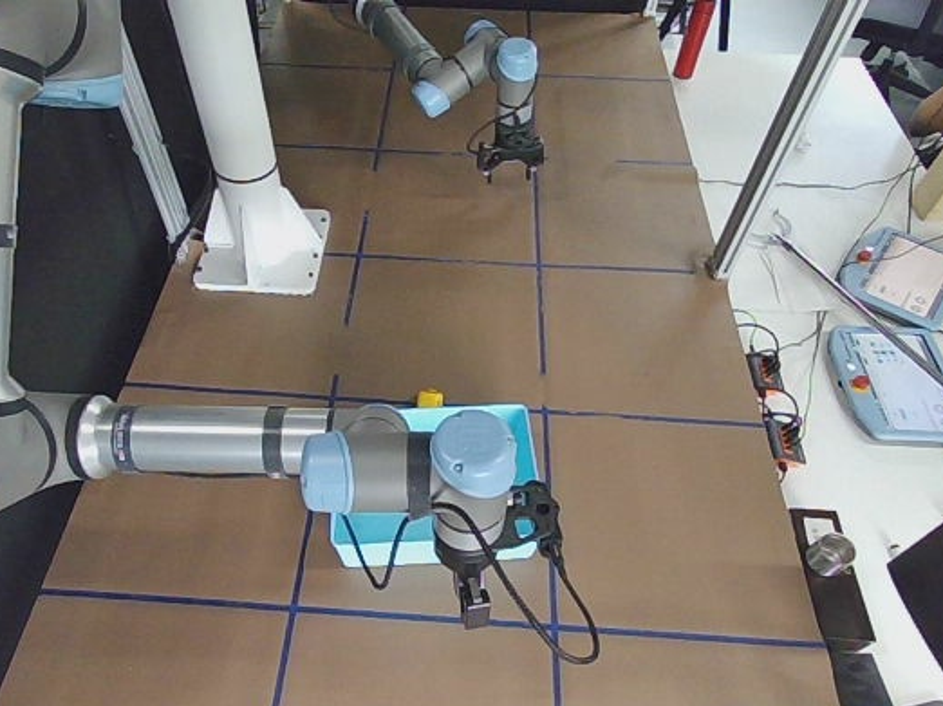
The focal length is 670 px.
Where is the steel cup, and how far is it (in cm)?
(830, 555), 108.3 cm
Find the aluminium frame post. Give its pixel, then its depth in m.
(833, 27), 1.021 m
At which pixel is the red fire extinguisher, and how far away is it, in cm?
(692, 40), 203.4 cm
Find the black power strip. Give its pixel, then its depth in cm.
(783, 428), 129.3 cm
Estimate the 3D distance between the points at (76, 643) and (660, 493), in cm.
95.8
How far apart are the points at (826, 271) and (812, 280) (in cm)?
5.9
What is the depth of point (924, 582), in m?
0.954
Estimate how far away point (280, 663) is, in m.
0.976
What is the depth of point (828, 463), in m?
1.302
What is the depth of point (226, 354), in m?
1.318
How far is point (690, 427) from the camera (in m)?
1.221
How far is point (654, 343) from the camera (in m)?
1.340
